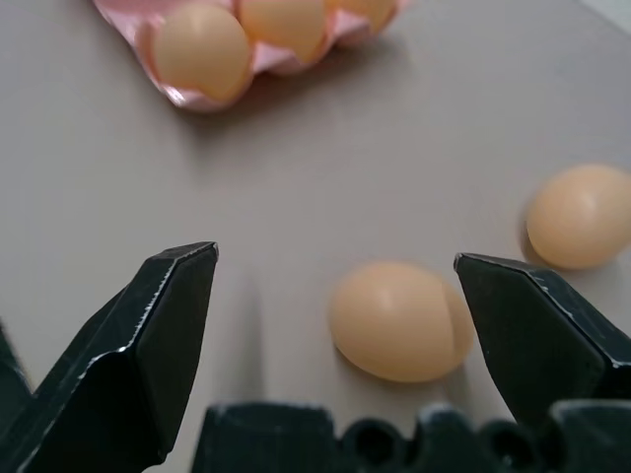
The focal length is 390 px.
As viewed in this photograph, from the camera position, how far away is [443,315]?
0.115 m

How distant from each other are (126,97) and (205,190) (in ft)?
0.235

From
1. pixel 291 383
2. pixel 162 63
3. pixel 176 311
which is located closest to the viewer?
pixel 176 311

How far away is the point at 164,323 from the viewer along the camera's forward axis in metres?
0.065

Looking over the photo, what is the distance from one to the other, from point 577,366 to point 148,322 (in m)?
0.068

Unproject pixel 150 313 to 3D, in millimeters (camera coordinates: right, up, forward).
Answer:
(-26, -13, 62)

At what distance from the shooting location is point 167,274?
0.230 ft

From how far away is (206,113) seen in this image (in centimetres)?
19.5

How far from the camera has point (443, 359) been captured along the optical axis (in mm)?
115

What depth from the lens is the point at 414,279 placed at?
0.118 m

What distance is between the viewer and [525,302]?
0.073 meters

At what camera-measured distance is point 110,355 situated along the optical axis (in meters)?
0.056

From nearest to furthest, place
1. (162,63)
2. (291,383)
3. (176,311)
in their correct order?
(176,311) → (291,383) → (162,63)

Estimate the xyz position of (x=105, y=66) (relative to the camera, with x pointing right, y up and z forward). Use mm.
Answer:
(-109, 90, 204)

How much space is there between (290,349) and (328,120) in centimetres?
11.7

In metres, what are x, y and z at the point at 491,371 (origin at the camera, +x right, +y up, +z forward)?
(0.040, -0.030, 0.086)

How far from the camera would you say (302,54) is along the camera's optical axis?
0.185 meters

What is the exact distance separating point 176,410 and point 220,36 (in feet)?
0.479

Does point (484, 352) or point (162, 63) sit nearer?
point (484, 352)

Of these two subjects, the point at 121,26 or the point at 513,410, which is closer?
the point at 513,410

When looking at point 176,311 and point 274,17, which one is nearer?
point 176,311
